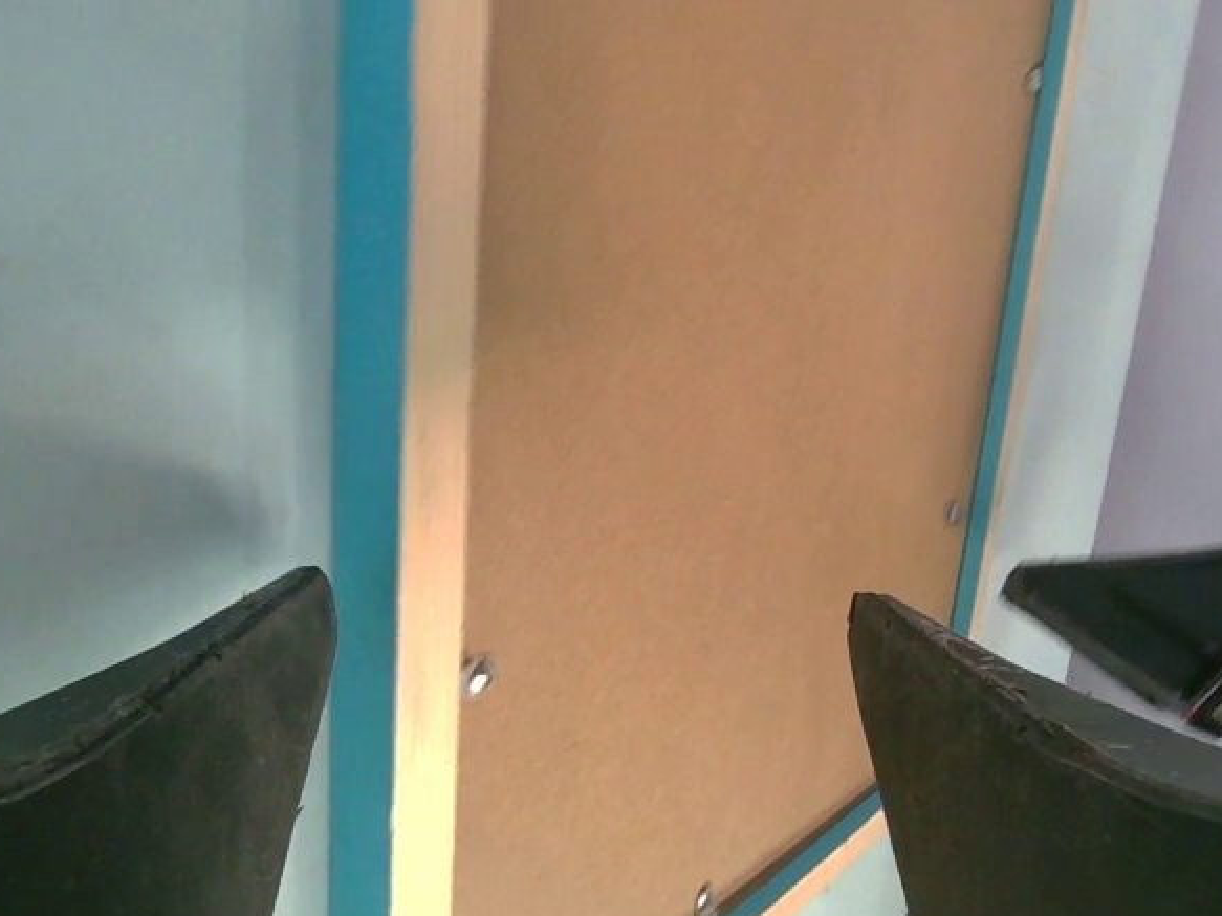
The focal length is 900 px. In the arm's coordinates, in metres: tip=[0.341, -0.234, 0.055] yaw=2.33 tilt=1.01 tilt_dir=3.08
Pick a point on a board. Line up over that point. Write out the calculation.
Board: pixel (755, 151)
Spot straight below the gripper: (449, 570)
Error right in the image ≈ 0.115 m
Error up in the image ≈ 0.085 m
Image right, in the arm's axes = (cos(yaw), sin(yaw)) = (cos(2.33), sin(2.33)) = (-0.688, 0.725)
Image up, in the arm's axes = (-sin(yaw), cos(yaw)) = (-0.725, -0.688)
Move = error right · image right + error up · image up = 0.115 · (-0.688, 0.725) + 0.085 · (-0.725, -0.688) = (-0.141, 0.025) m
Target = tip + move = (0.341, -0.234) + (-0.141, 0.025) = (0.200, -0.209) m
Length of the move = √((-0.141)² + 0.025²) = 0.143 m
Lined up before the move (within 0.02 m)? 0.143 ≥ 0.02, so no
